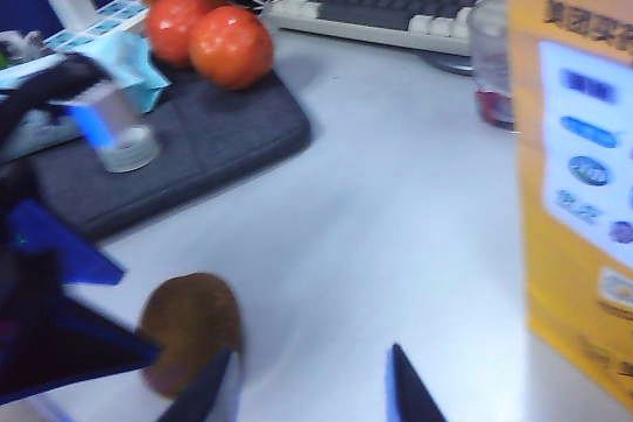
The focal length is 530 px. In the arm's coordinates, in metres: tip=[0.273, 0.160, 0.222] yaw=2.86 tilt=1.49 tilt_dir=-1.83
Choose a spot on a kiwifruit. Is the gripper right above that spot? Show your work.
Kiwifruit: at (194, 330)
Where the gripper would land: below the picture
Offset right in the picture ≈ -0.116 m
Offset up in the picture ≈ 0.120 m
Picture right, in the arm's axes = (cos(yaw), sin(yaw)) = (cos(2.86), sin(2.86)) = (-0.961, 0.278)
Picture up, in the arm's axes = (-sin(yaw), cos(yaw)) = (-0.278, -0.961)
Move = offset right × picture right + offset up × picture up = -0.116 × (-0.961, 0.278) + 0.120 × (-0.278, -0.961) = (0.078, -0.148) m
New position = tip + move = (0.273, 0.160) + (0.078, -0.148) = (0.351, 0.012) m
Distance to move = √(0.078² + (-0.148)²) = 0.167 m
Lined up (within 0.02 m)? 0.167 ≥ 0.02, so no
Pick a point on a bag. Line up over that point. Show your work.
Bag: at (624, 162)
Where the gripper would land: below the picture
Offset right in the picture ≈ 0.088 m
Offset up in the picture ≈ 0.087 m
Picture right, in the arm's axes = (cos(yaw), sin(yaw)) = (cos(2.86), sin(2.86)) = (-0.961, 0.278)
Picture up, in the arm's axes = (-sin(yaw), cos(yaw)) = (-0.278, -0.961)
Move = offset right × picture right + offset up × picture up = 0.088 × (-0.961, 0.278) + 0.087 × (-0.278, -0.961) = (-0.109, -0.059) m
New position = tip + move = (0.273, 0.160) + (-0.109, -0.059) = (0.164, 0.101) m
Distance to move = √((-0.109)² + (-0.059)²) = 0.124 m
Already lined up (within 0.02 m)? 0.124 ≥ 0.02, so no
